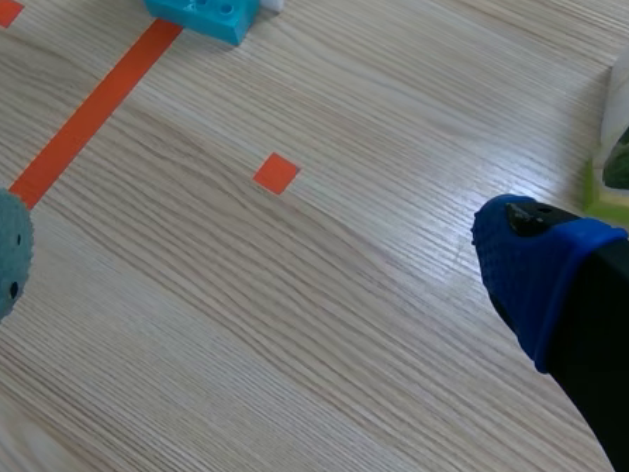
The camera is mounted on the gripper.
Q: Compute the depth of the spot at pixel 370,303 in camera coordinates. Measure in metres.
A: around 0.293 metres
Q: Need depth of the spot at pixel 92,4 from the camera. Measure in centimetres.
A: around 35.0 centimetres
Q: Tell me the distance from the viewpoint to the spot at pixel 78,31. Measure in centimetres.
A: around 34.5 centimetres
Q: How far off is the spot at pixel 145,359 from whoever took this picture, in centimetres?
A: around 28.7 centimetres
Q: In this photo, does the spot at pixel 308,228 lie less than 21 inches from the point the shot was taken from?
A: yes
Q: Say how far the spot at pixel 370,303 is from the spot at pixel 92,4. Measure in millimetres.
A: around 264 millimetres
